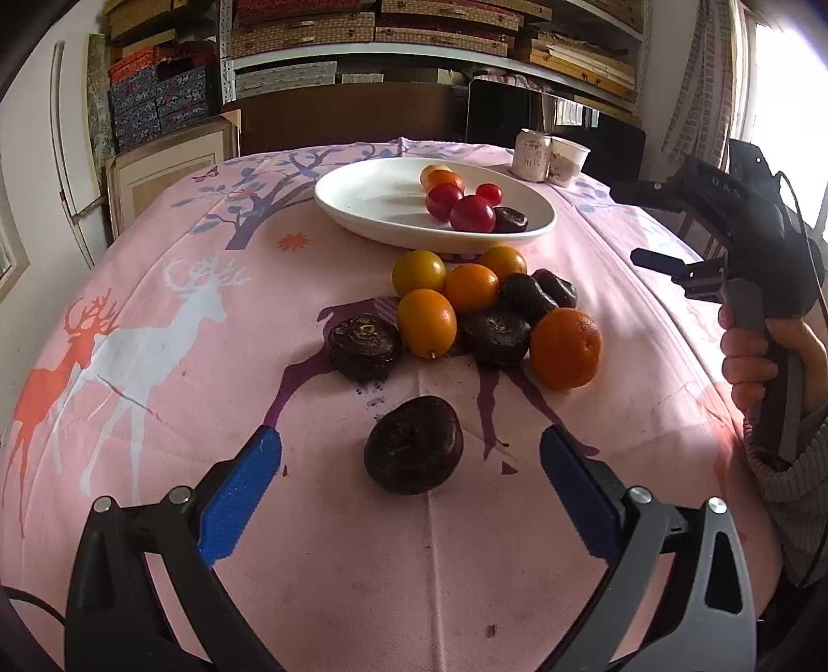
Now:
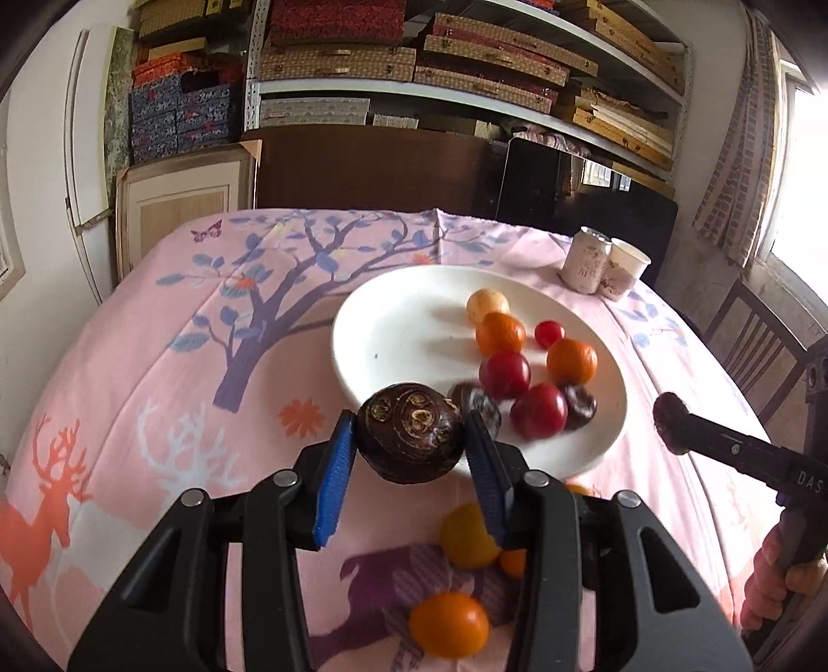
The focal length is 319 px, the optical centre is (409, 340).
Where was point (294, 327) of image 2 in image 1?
[286, 204]
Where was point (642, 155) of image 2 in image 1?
[604, 88]
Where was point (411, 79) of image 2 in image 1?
[373, 39]
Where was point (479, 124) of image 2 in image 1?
[441, 72]
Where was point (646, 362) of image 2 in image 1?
[591, 220]
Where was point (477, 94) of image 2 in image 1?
[435, 46]
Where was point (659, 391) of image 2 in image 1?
[604, 239]
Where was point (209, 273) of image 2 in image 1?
[214, 194]
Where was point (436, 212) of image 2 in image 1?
[401, 139]
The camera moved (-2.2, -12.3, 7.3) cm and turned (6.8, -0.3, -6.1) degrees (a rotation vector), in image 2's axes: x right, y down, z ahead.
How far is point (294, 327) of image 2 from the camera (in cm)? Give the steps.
Same point in image 1: (286, 204)
Lens distortion: too large to triangulate
Depth by eye ≈ 28.1 cm
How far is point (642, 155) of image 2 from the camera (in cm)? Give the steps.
Same point in image 1: (604, 88)
Lens distortion: too large to triangulate
Depth by eye ≈ 93.5 cm
